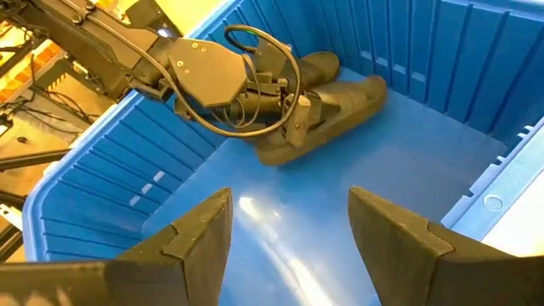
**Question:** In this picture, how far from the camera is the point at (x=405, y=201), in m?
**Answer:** Roughly 0.383 m from the viewpoint.

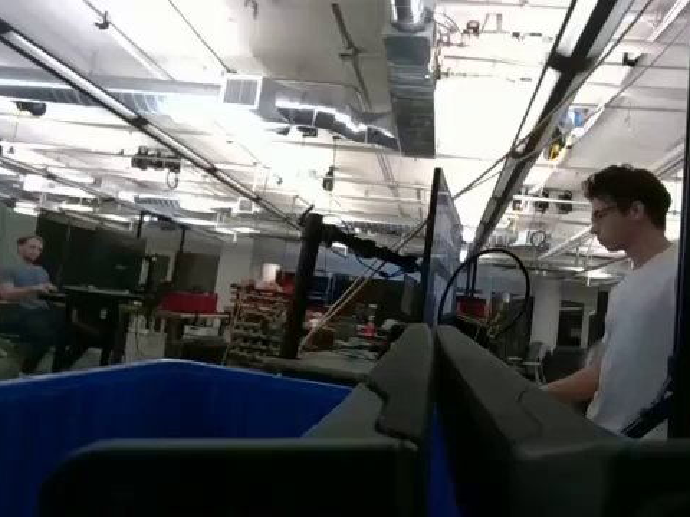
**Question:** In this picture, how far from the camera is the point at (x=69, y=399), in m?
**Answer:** Roughly 0.457 m from the viewpoint.

